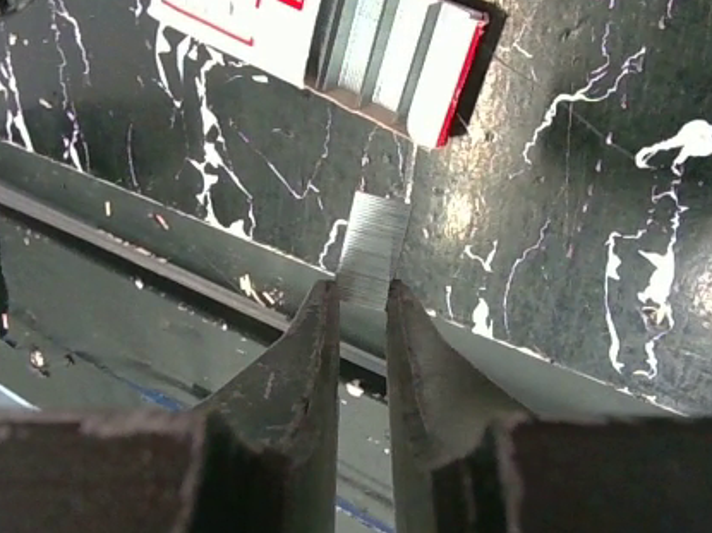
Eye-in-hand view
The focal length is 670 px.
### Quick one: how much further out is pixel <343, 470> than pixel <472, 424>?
Around 204 mm.

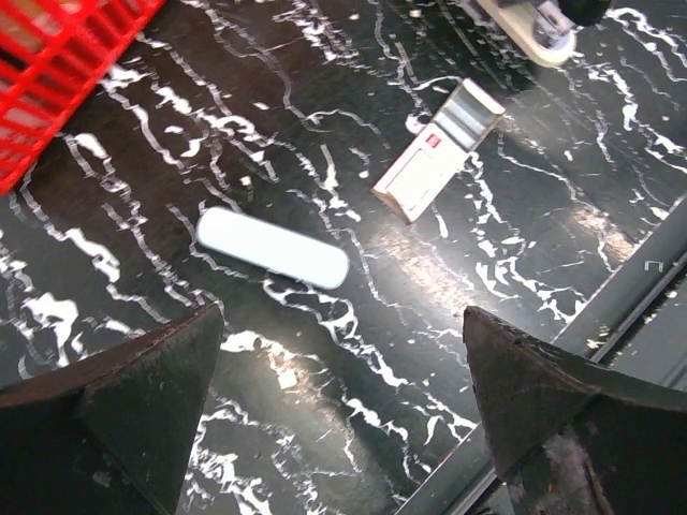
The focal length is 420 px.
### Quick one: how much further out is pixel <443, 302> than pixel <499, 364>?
Around 207 mm.

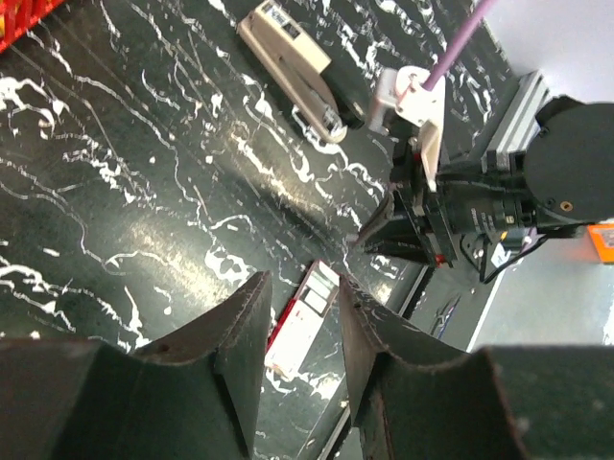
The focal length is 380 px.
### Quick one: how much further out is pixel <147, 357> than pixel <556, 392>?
Around 34 mm.

